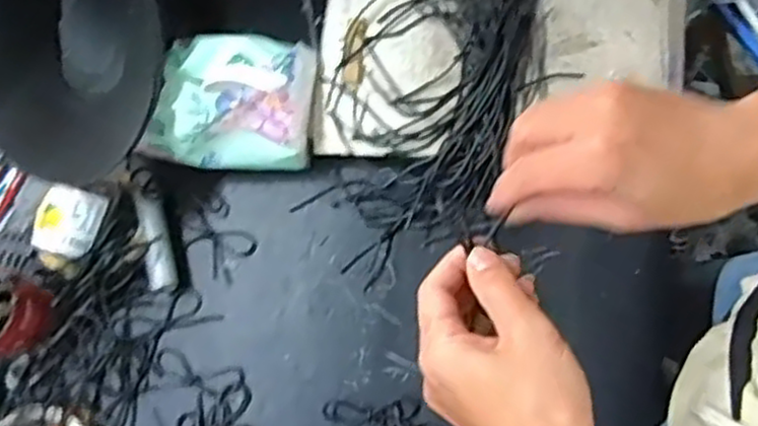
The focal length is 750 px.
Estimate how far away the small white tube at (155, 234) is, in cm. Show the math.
Edges: (145, 189), (166, 293)
True size ≈ 8.5 cm
Size in the image = √((166 - 145)² + (293 - 189)²) = 106 px
Distance = focal length × true size / size in the image = 750 × 8.5 / 106 = 60.1 cm
